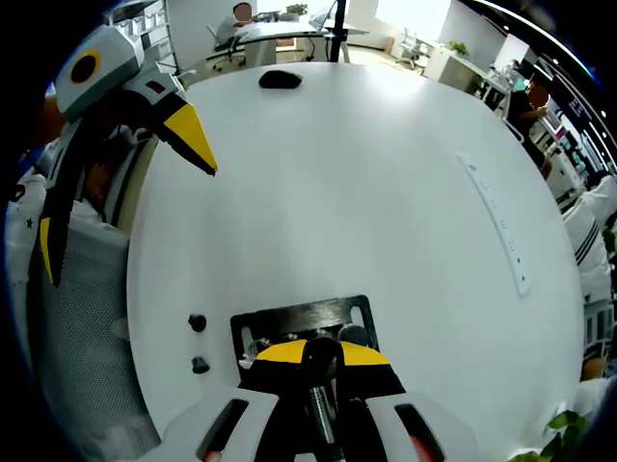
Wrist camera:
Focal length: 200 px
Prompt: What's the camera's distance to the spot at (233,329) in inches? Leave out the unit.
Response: 6.9

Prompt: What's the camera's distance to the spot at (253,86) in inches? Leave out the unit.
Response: 13.7

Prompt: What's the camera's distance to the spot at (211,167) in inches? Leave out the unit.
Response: 3.6

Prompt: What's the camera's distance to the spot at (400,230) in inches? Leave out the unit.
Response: 9.2

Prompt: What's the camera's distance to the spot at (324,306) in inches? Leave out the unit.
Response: 6.0

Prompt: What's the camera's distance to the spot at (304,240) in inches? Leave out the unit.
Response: 8.6

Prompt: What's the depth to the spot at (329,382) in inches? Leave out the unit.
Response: 5.4

